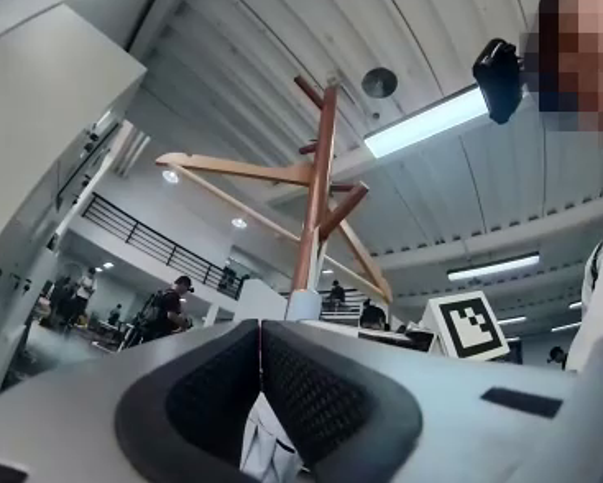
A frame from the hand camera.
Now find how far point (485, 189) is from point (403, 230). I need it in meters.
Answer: Around 1.13 m
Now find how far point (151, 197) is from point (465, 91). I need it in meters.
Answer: Around 6.76 m
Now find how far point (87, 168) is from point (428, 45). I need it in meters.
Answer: Around 2.02 m
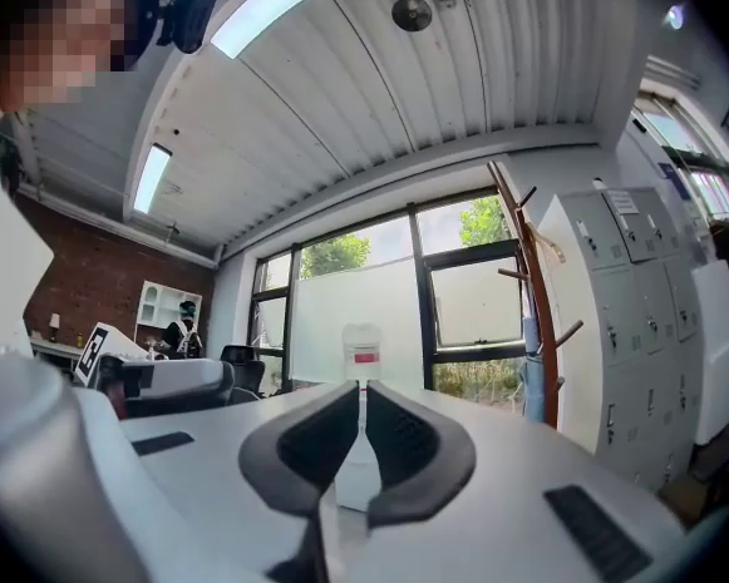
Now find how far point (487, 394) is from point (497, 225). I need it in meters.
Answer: Around 1.56 m
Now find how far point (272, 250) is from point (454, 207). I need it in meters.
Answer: Around 2.67 m
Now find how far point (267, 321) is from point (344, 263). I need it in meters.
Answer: Around 1.54 m
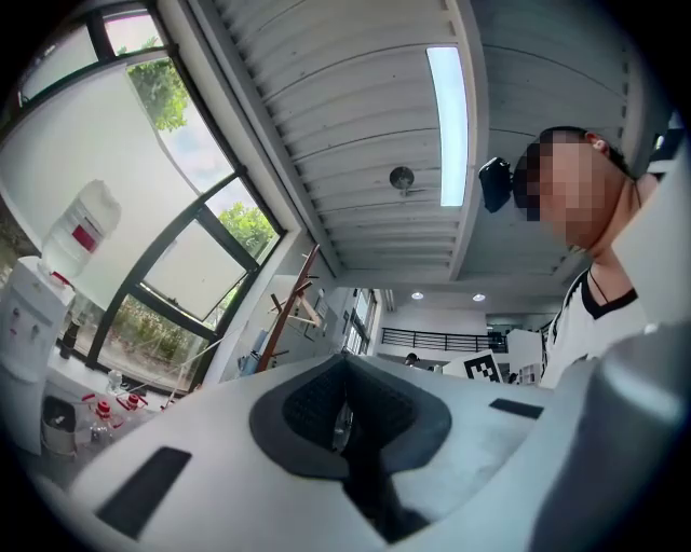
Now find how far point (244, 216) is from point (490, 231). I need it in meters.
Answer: Around 2.97 m
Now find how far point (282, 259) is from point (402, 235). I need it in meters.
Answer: Around 1.56 m
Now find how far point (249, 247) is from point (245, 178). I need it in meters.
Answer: Around 0.81 m
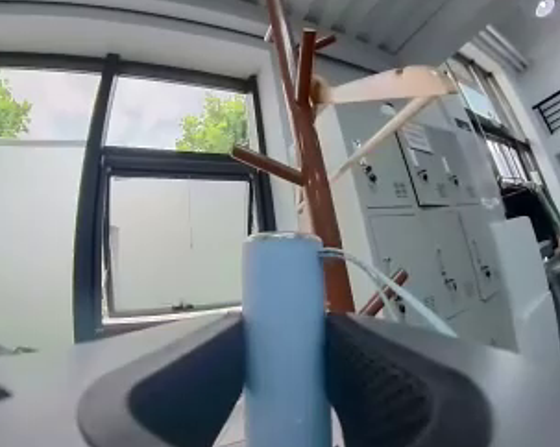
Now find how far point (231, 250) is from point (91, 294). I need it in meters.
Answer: Around 0.81 m
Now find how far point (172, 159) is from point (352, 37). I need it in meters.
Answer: Around 1.68 m
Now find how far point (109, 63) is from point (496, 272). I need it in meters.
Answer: Around 2.44 m
